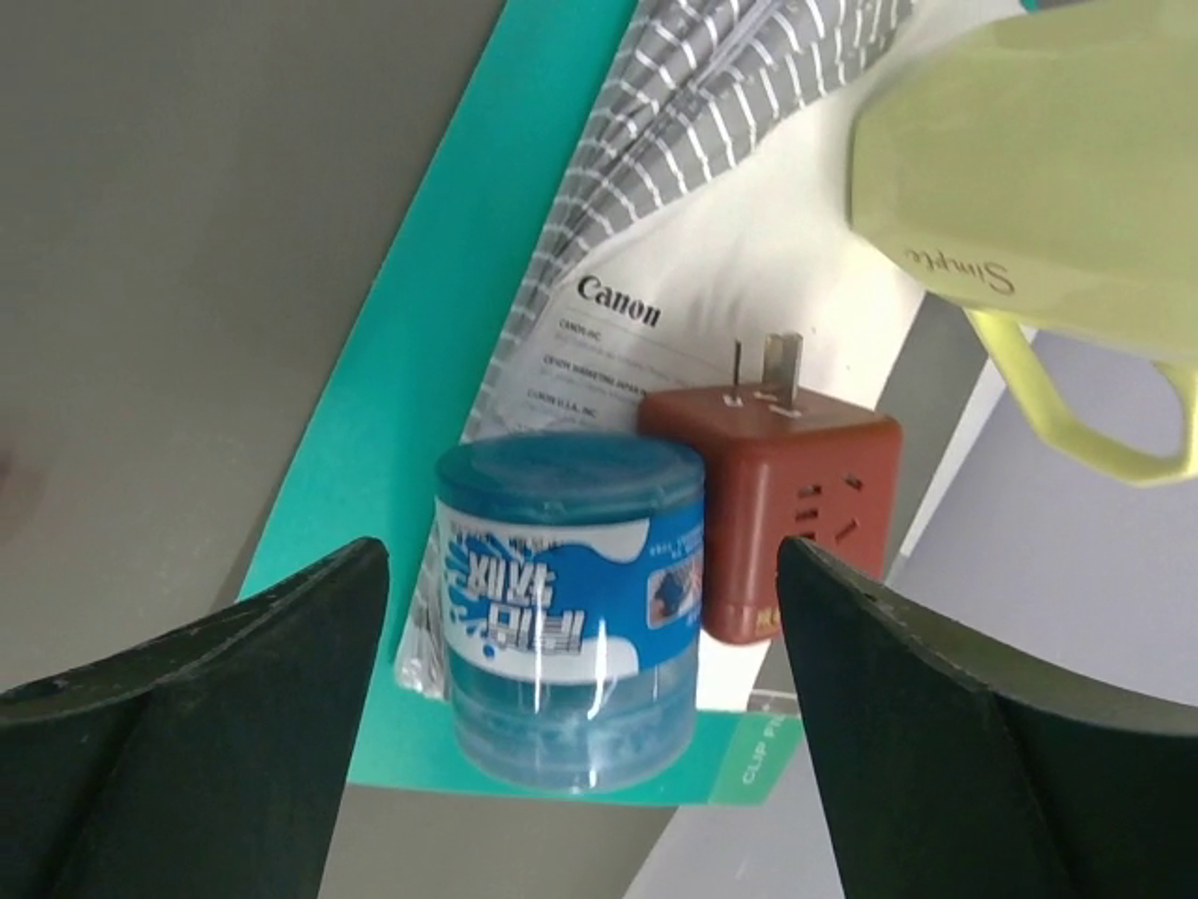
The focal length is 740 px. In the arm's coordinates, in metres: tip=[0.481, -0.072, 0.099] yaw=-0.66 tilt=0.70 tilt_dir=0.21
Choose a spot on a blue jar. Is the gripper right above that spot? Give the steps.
Blue jar: at (571, 628)
Where the gripper would land: (577, 552)
Error right in the picture: about -0.002 m
Error up in the picture: about -0.018 m
Picture right, in the arm's axes = (cos(yaw), sin(yaw)) = (cos(-0.66), sin(-0.66)) = (0.790, -0.613)
Picture up, in the arm's axes = (-sin(yaw), cos(yaw)) = (0.613, 0.790)
Move = error right * picture right + error up * picture up = -0.002 * (0.790, -0.613) + (-0.018) * (0.613, 0.790) = (-0.013, -0.013) m
Goal = tip + move = (0.481, -0.072) + (-0.013, -0.013) = (0.468, -0.085) m
Distance to move = sqrt((-0.013)^2 + (-0.013)^2) = 0.018 m
Lined up (within 0.02 m)? 0.018 < 0.02, so yes
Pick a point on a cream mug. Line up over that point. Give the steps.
Cream mug: at (1049, 171)
Where the gripper would land: (577, 552)
Error right in the picture: about 0.108 m
Error up in the picture: about 0.075 m
Picture right, in the arm's axes = (cos(yaw), sin(yaw)) = (cos(-0.66), sin(-0.66)) = (0.790, -0.613)
Picture up, in the arm's axes = (-sin(yaw), cos(yaw)) = (0.613, 0.790)
Move = error right * picture right + error up * picture up = 0.108 * (0.790, -0.613) + 0.075 * (0.613, 0.790) = (0.131, -0.007) m
Goal = tip + move = (0.481, -0.072) + (0.131, -0.007) = (0.612, -0.079) m
Distance to move = sqrt(0.131^2 + (-0.007)^2) = 0.131 m
Already lined up (within 0.02 m)? 0.131 >= 0.02, so no
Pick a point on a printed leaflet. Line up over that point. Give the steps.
Printed leaflet: at (618, 319)
Where the gripper would land: (577, 552)
Error right in the picture: about 0.044 m
Error up in the picture: about 0.035 m
Picture right, in the arm's axes = (cos(yaw), sin(yaw)) = (cos(-0.66), sin(-0.66)) = (0.790, -0.613)
Picture up, in the arm's axes = (-sin(yaw), cos(yaw)) = (0.613, 0.790)
Move = error right * picture right + error up * picture up = 0.044 * (0.790, -0.613) + 0.035 * (0.613, 0.790) = (0.056, 0.001) m
Goal = tip + move = (0.481, -0.072) + (0.056, 0.001) = (0.537, -0.071) m
Distance to move = sqrt(0.056^2 + 0.001^2) = 0.056 m
Already lined up (within 0.02 m)? 0.056 >= 0.02, so no
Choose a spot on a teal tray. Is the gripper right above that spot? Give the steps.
Teal tray: at (433, 338)
Where the gripper would land: (577, 552)
Error right in the picture: about -0.005 m
Error up in the picture: about 0.031 m
Picture right, in the arm's axes = (cos(yaw), sin(yaw)) = (cos(-0.66), sin(-0.66)) = (0.790, -0.613)
Picture up, in the arm's axes = (-sin(yaw), cos(yaw)) = (0.613, 0.790)
Move = error right * picture right + error up * picture up = -0.005 * (0.790, -0.613) + 0.031 * (0.613, 0.790) = (0.015, 0.028) m
Goal = tip + move = (0.481, -0.072) + (0.015, 0.028) = (0.496, -0.044) m
Distance to move = sqrt(0.015^2 + 0.028^2) = 0.032 m
Lined up (within 0.02 m)? 0.032 >= 0.02, so no
